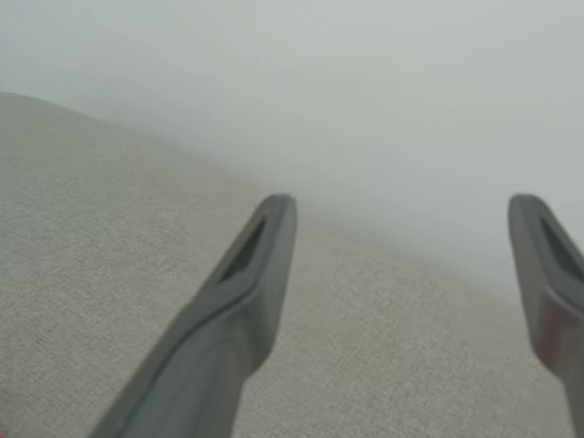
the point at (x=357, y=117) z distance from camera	590 millimeters
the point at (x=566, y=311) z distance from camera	75 millimeters
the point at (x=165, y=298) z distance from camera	397 millimeters
